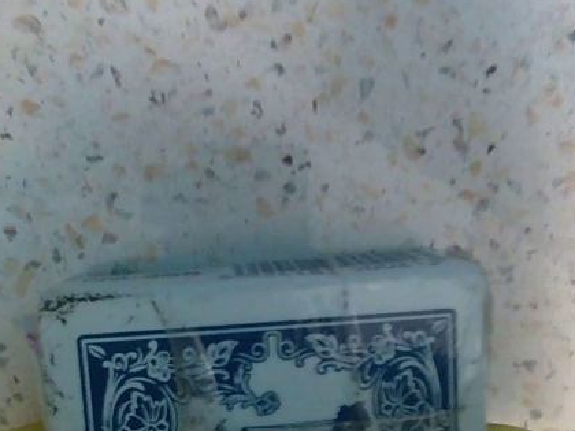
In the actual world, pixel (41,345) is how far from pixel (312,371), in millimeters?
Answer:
38 mm.
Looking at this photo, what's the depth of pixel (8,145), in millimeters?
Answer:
88 mm.
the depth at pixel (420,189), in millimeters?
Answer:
96 mm.
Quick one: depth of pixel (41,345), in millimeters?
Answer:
71 mm.
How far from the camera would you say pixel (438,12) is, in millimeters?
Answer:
96 mm.
